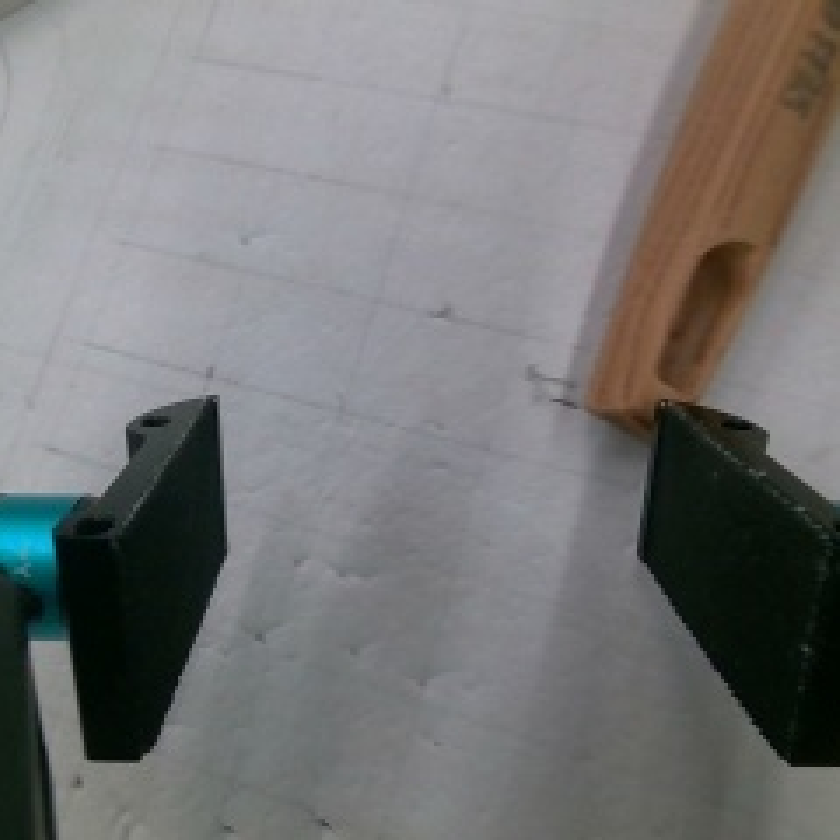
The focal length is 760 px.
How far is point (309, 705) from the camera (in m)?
0.113
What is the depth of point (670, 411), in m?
0.087
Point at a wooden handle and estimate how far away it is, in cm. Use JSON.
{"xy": [789, 43], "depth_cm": 10.4}
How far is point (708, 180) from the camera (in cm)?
10.3
